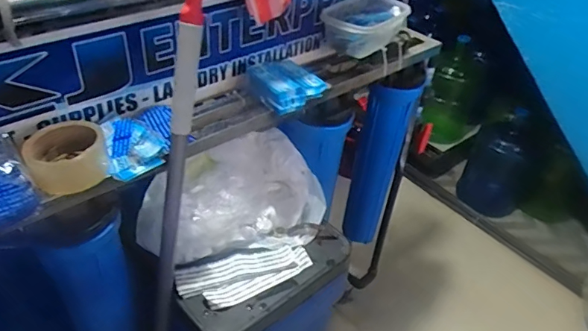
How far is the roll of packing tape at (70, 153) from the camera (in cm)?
61.2
